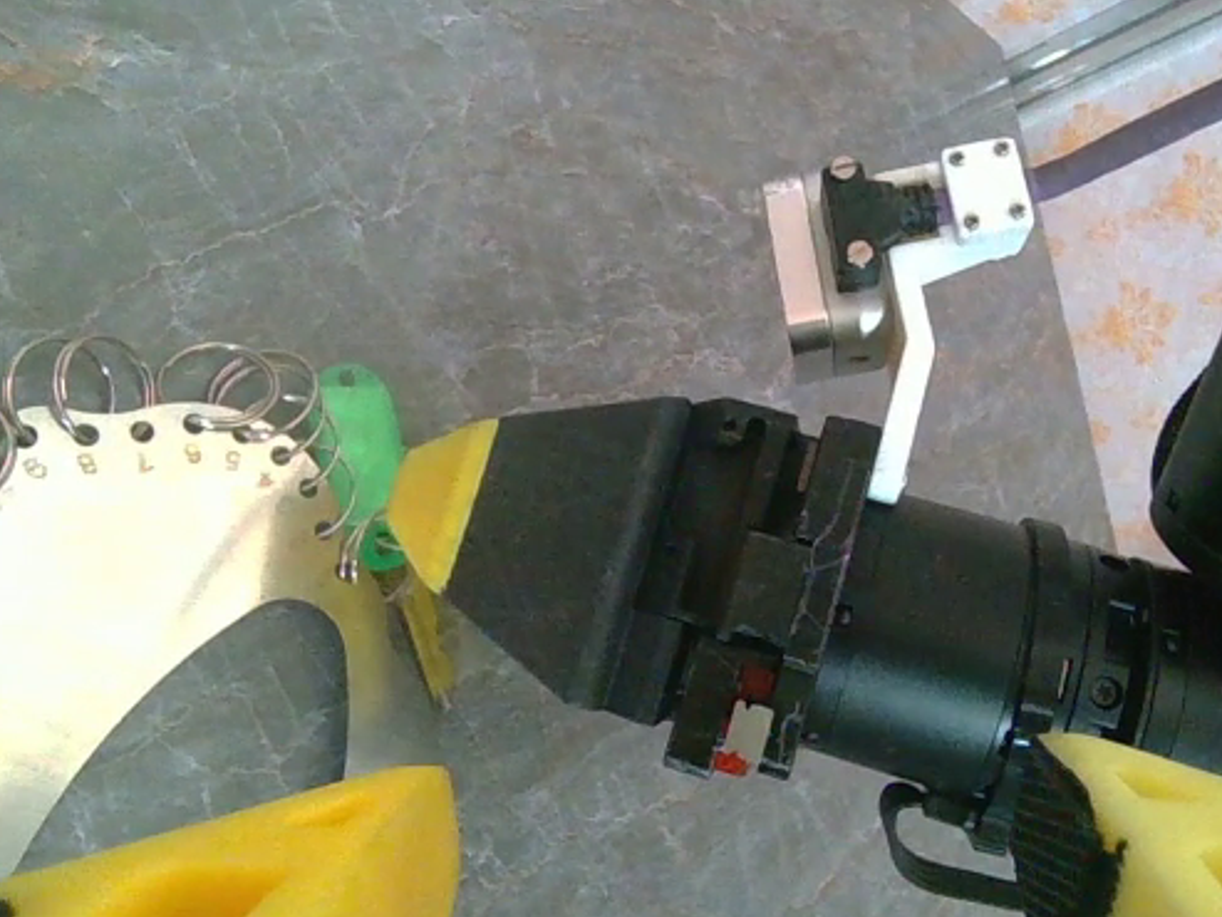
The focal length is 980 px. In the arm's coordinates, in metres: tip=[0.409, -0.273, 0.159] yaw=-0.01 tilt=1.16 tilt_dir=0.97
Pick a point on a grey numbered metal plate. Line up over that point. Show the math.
Grey numbered metal plate: pixel (122, 548)
Spot straight below the gripper: (125, 820)
Error right in the image ≈ -0.011 m
Error up in the image ≈ 0.049 m
Image right, in the arm's axes = (cos(yaw), sin(yaw)) = (cos(-0.01), sin(-0.01)) = (1.000, -0.010)
Image up, in the arm's axes = (-sin(yaw), cos(yaw)) = (0.010, 1.000)
Move = error right × image right + error up × image up = -0.011 × (1.000, -0.010) + 0.049 × (0.010, 1.000) = (-0.011, 0.049) m
New position = tip + move = (0.409, -0.273) + (-0.011, 0.049) = (0.398, -0.224) m
Length of the move = √((-0.011)² + 0.049²) = 0.050 m
Already lined up (within 0.02 m)? 0.050 ≥ 0.02, so no
